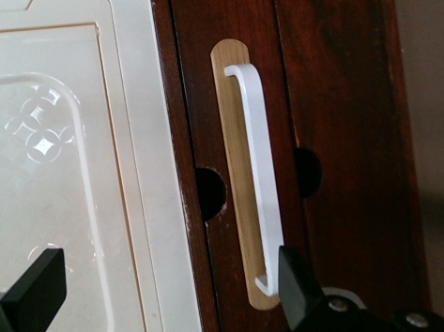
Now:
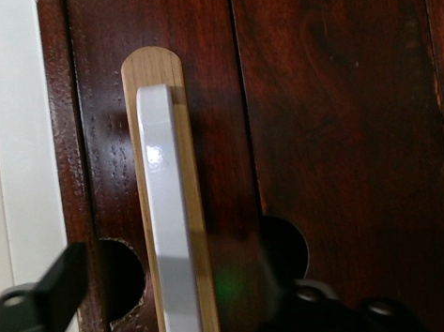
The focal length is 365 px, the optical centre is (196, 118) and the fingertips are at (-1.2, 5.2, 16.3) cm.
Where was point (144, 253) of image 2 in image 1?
[226, 175]
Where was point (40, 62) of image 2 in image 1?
[156, 47]
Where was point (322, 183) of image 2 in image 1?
[330, 127]
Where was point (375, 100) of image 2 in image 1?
[358, 76]
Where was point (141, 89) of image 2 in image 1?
[239, 66]
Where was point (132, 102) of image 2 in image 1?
[220, 76]
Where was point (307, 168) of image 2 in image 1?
[321, 118]
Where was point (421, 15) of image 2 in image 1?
[382, 24]
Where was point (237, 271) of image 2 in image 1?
[282, 184]
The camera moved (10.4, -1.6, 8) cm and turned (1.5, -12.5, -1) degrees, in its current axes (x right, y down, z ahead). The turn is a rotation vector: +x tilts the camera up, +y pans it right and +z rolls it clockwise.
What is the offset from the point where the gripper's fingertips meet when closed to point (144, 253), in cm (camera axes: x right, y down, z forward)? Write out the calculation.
Match in image 1: (226, 175)
Lens distortion: small
Corrected for the turn = (226, 175) rotated by (-1.5, 12.5, 1) degrees = (308, 189)
Shift in x = 308 - 144 = 164 px
Pixels from centre = 308 - 196 = 112 px
Depth = (focal length * move right - pixels from centre * move ahead) / shift = (365 * 10.4 - 112 * 8) / 164 = (3796 - 896) / 164 = 2900 / 164 = 17.7 cm
Right of the camera = (x - centre x) * depth / focal length = (144 - 196) * 17.7 / 365 = -2.5 cm
Down from the camera = (y - centre y) * depth / focal length = (253 - 118) * 17.7 / 365 = 6.5 cm
From the fingertips = (right, down, depth) - fingertips = (-2.5, 6.5, 17.7) - (-1.2, 5.2, 16.3) = (-1.3, 1.3, 1.4) cm
Is that point where the fingertips would close? maybe
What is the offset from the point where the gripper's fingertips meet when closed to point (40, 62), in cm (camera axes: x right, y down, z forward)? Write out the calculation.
Match in image 1: (156, 47)
Lens distortion: small
Corrected for the turn = (156, 47) rotated by (-1.5, 12.5, 1) degrees = (237, 57)
Shift in x = 237 - 40 = 197 px
Pixels from centre = 237 - 196 = 41 px
Depth = (focal length * move right - pixels from centre * move ahead) / shift = (365 * 10.4 - 41 * 8) / 197 = (3796 - 328) / 197 = 3468 / 197 = 17.6 cm
Right of the camera = (x - centre x) * depth / focal length = (40 - 196) * 17.6 / 365 = -7.5 cm
Down from the camera = (y - centre y) * depth / focal length = (62 - 118) * 17.6 / 365 = -2.7 cm
From the fingertips = (right, down, depth) - fingertips = (-7.5, -2.7, 17.6) - (-1.2, 5.2, 16.3) = (-6.3, -7.9, 1.3) cm
Is that point where the fingertips would close? no
